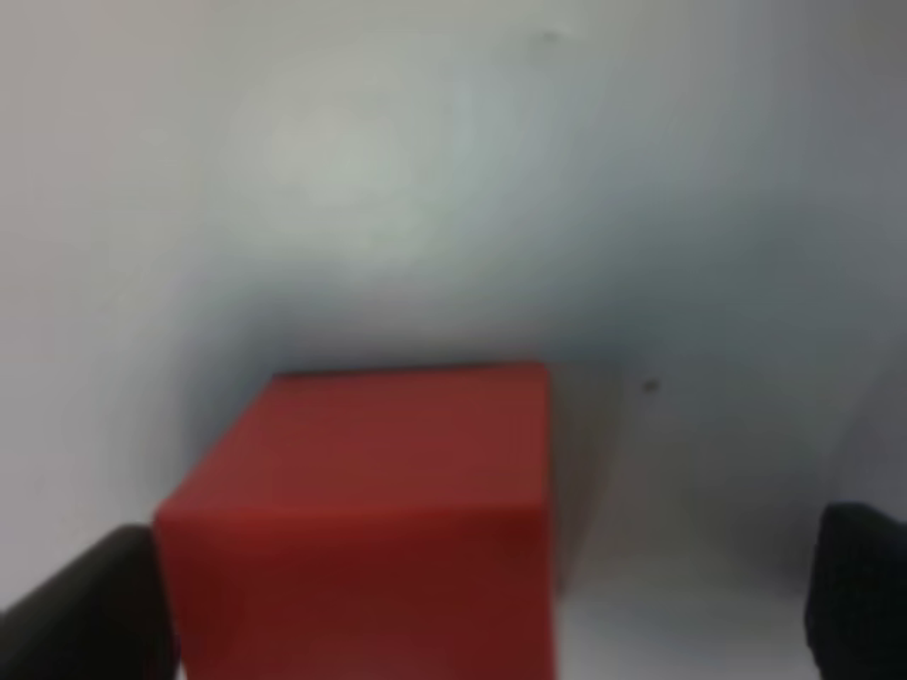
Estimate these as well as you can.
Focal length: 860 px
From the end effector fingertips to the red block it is four centimetres.
